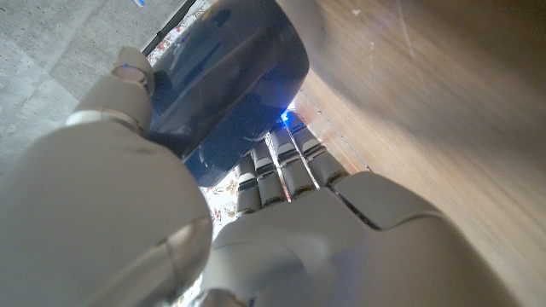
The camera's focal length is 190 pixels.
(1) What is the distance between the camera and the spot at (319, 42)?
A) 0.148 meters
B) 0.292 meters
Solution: A
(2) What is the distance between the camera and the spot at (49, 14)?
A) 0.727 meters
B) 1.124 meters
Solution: A
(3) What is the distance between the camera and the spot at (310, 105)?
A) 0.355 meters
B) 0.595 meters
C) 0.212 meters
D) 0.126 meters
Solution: A
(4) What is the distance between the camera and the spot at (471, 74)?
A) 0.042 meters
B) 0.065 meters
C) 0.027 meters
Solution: B
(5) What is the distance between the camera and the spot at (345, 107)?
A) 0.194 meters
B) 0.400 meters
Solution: A
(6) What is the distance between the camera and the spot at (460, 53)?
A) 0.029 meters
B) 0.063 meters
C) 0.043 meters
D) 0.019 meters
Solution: B
